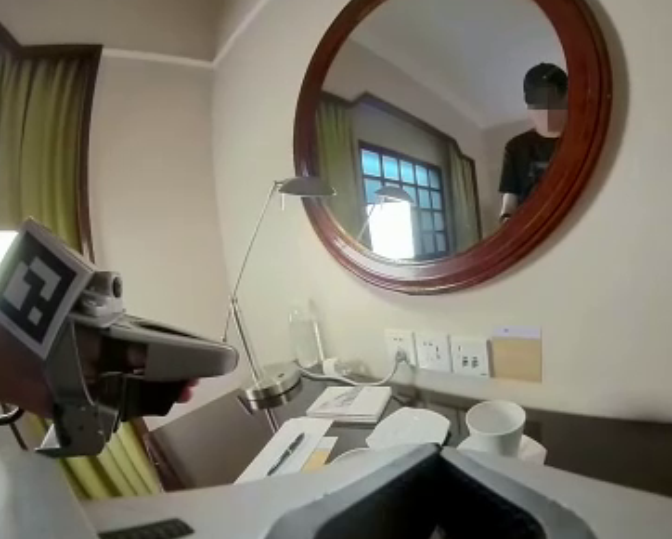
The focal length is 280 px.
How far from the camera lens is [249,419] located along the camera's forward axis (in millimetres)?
674

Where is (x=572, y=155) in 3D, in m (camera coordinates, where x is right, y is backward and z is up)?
(0.337, -0.308, 0.190)

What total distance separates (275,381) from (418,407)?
429 mm

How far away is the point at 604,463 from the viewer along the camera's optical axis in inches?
8.45

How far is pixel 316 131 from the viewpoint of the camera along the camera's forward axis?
793 millimetres

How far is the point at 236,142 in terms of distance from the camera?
123.2cm

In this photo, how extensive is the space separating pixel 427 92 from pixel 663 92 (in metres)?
0.422

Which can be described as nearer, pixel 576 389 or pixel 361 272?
pixel 576 389

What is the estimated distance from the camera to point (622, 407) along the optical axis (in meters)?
0.273

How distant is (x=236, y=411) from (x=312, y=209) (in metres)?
0.585

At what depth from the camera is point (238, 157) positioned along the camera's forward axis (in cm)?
122.4

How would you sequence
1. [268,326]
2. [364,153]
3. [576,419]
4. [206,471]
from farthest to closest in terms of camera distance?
[268,326], [364,153], [206,471], [576,419]

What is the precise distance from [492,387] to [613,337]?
0.267m

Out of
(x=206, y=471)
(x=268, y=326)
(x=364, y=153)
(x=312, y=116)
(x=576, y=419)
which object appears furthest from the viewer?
(x=268, y=326)

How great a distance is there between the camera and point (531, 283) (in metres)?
0.401

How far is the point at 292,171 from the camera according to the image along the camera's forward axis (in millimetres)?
915

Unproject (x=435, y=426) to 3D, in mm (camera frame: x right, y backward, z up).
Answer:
(168, -445, -292)

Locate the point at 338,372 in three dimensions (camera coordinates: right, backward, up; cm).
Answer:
(-0.2, -77.7, -28.9)

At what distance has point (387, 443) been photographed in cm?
44.5

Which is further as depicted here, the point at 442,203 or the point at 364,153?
the point at 364,153

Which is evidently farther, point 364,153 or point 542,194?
point 364,153

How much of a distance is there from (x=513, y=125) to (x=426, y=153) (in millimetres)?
181

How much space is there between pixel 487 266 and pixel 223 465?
2.117ft
